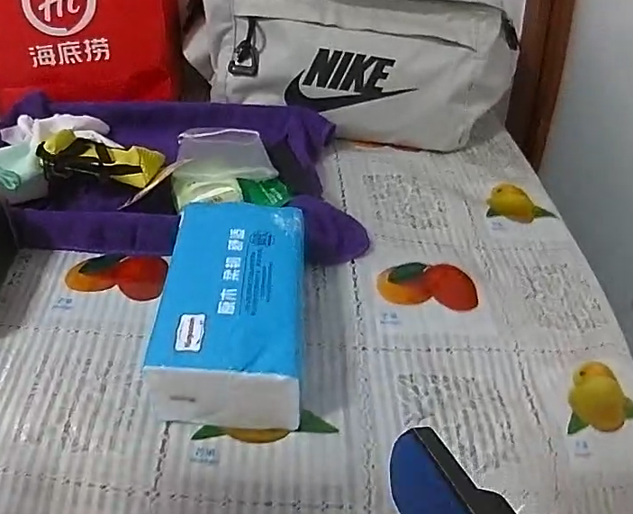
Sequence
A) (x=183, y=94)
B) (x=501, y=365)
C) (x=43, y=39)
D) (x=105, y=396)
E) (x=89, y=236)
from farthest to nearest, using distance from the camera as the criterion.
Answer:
(x=183, y=94) > (x=43, y=39) > (x=89, y=236) > (x=501, y=365) > (x=105, y=396)

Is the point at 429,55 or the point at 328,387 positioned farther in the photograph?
the point at 429,55

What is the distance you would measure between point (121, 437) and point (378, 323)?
0.20 meters

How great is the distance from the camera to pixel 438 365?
1.258 feet

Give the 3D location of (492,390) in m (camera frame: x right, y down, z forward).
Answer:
(0.128, 0.091, 0.373)

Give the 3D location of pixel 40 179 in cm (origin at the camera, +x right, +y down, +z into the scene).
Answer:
(-25.0, -7.4, 46.0)

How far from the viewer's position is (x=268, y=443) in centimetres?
32.2

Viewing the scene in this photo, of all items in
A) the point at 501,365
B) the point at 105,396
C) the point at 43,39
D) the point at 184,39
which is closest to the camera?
the point at 105,396

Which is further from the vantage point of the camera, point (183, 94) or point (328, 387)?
point (183, 94)

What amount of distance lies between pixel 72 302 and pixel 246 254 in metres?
0.15

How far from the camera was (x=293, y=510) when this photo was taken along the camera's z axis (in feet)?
0.95

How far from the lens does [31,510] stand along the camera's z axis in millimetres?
264

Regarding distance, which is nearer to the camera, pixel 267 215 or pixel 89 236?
pixel 267 215

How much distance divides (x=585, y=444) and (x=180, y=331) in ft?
0.93

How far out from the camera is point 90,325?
38.0 centimetres

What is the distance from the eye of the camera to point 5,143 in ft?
1.74

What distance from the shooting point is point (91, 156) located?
1.580 ft

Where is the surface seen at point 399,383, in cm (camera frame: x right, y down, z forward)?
(5.8, 8.4, 36.7)

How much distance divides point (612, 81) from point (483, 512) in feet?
2.23

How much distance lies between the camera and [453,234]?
50.0 centimetres

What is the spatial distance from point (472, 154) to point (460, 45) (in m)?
0.12

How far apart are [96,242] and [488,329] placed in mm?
322

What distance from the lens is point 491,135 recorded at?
0.67 metres
